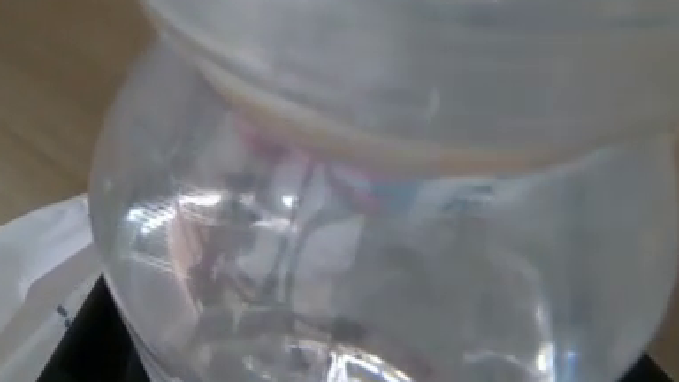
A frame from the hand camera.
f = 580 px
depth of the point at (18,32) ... 372mm.
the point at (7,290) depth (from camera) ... 186mm.
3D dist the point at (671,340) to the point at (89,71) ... 352mm.
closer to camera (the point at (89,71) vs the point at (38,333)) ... The point at (38,333).
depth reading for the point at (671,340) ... 286mm.
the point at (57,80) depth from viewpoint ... 345mm.
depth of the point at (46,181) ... 291mm.
